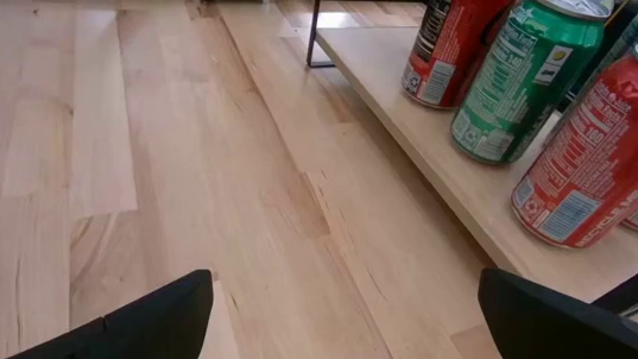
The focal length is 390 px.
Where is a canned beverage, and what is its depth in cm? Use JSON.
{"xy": [455, 23], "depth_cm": 30.9}
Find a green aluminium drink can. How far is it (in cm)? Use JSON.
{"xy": [545, 45], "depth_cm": 24.6}
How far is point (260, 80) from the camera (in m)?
0.45
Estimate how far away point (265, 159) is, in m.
0.35
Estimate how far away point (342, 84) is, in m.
0.47
